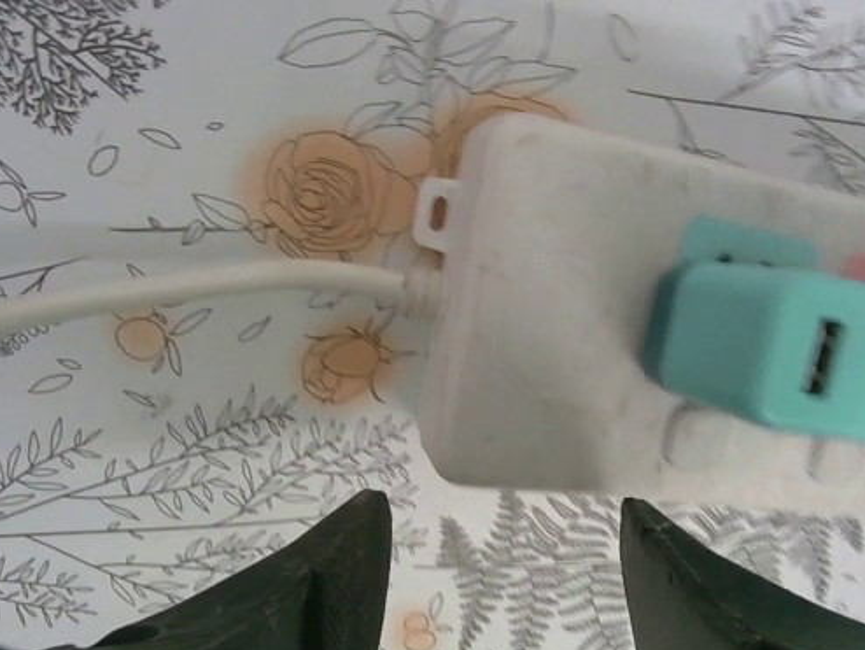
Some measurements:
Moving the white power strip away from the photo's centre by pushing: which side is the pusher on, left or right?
left
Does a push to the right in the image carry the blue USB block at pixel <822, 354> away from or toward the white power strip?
away from
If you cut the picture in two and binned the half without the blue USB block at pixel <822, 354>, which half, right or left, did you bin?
left
